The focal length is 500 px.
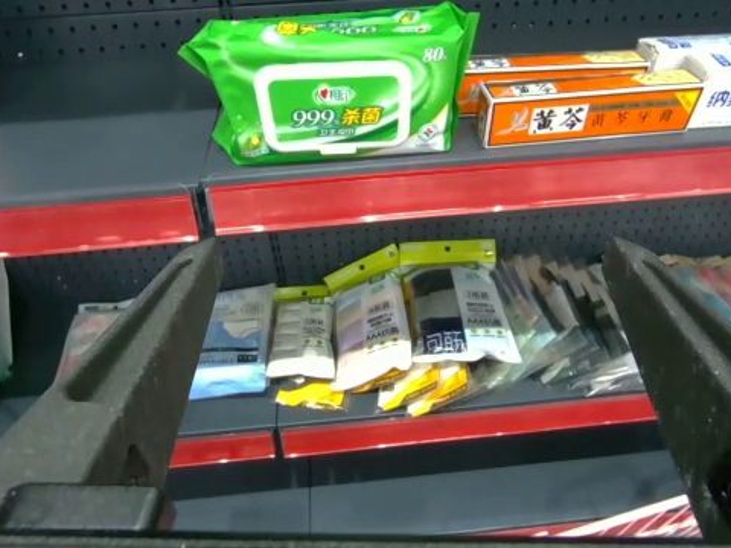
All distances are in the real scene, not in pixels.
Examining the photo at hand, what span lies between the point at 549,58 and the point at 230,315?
568 mm

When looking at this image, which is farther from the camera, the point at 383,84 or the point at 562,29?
the point at 562,29

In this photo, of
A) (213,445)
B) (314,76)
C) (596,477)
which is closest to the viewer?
(314,76)

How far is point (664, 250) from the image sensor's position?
2.968 ft

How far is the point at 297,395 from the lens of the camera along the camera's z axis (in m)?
0.72

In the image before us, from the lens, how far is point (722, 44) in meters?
0.45

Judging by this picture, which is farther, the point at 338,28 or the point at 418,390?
the point at 418,390

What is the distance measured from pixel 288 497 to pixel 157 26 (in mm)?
858

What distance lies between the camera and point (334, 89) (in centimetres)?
36.4

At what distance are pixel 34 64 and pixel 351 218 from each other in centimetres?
46.6

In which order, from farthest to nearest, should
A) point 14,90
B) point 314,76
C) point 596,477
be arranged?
point 596,477
point 14,90
point 314,76

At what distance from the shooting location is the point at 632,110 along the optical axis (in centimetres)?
41.8

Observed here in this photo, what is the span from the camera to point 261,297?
81.2 cm

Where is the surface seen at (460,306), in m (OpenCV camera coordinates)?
(0.133, 0.047, 0.709)

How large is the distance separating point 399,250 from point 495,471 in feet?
1.76

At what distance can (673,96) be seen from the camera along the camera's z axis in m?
0.41

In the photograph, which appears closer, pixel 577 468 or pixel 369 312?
pixel 369 312

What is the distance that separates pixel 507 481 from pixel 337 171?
0.85m

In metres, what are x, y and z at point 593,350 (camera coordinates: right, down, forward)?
(0.322, 0.110, 0.707)

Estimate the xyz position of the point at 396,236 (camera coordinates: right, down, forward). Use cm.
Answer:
(5.0, -6.1, 82.5)

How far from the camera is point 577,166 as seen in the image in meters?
0.42

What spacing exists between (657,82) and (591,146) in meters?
0.07

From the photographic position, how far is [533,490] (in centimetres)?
99.8
